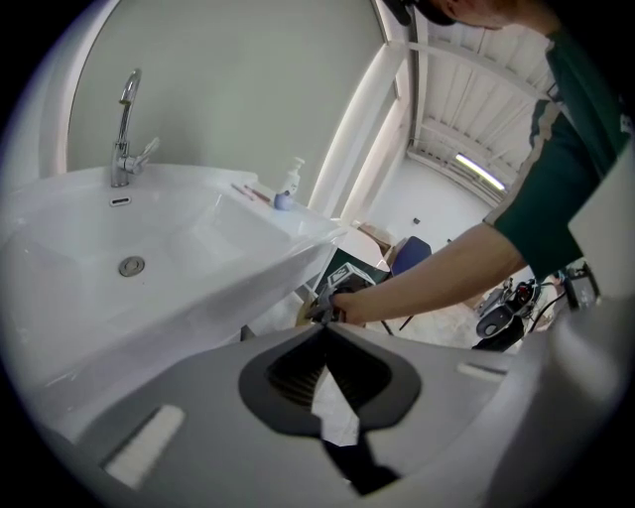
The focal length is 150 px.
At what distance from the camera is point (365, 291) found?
264 mm

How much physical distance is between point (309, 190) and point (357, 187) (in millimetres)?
1212

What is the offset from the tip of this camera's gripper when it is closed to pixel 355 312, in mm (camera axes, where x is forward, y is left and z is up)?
(147, -57, -54)

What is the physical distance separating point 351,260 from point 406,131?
321.8 centimetres

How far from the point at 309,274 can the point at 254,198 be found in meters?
0.31

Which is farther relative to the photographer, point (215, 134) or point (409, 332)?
point (409, 332)

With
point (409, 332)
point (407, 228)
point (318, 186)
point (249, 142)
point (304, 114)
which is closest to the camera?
point (249, 142)

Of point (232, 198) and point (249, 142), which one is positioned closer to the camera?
point (232, 198)

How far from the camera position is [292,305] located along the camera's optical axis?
0.47 m

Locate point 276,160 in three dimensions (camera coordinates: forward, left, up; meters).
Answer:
(0.793, 0.260, 0.556)

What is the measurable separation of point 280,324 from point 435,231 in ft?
15.22

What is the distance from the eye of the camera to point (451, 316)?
7.537 ft

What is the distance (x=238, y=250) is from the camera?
0.38 meters

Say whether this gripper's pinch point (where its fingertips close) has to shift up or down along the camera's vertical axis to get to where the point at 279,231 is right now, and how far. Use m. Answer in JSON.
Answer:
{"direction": "up", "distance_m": 0.105}

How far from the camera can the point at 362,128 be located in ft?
3.45

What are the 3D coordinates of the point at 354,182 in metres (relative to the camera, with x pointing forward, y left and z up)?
(2.069, -0.519, 1.056)

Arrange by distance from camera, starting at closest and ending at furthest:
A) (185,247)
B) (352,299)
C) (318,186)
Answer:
1. (352,299)
2. (185,247)
3. (318,186)

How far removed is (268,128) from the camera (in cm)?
61.8

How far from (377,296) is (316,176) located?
49.36 inches

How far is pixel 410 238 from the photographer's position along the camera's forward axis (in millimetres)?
1447

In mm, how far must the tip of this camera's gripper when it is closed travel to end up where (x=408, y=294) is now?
161

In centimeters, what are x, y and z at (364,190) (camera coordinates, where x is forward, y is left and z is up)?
(215.6, -69.1, 95.8)

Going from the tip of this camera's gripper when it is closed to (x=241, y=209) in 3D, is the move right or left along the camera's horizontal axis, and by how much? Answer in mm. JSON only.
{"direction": "left", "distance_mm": 232}

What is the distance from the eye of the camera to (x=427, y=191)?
330.3 cm

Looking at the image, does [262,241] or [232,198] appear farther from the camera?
[232,198]

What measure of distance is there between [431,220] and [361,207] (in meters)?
2.27

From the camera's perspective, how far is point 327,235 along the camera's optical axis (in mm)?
376
